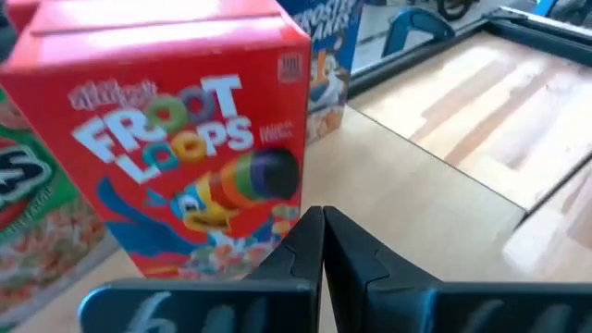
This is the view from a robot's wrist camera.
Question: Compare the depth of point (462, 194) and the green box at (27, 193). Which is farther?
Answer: point (462, 194)

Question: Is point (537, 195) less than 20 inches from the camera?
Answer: yes

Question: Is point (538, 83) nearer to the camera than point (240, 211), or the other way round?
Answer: point (240, 211)

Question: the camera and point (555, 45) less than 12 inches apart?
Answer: no

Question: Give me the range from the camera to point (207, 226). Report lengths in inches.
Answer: 4.8

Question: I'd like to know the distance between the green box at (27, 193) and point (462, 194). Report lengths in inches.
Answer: 9.1

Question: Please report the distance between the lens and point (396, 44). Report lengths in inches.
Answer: 19.8

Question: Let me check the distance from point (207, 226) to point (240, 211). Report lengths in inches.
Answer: 0.6

